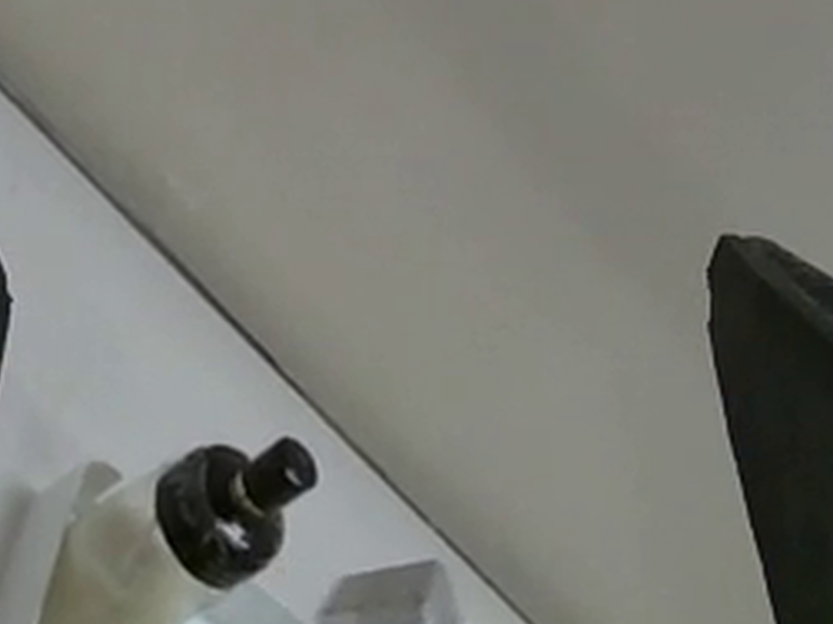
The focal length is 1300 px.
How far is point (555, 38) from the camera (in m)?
0.786
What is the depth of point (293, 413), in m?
0.856
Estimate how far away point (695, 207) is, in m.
0.832
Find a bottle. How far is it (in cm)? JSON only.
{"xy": [184, 532], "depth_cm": 52.9}
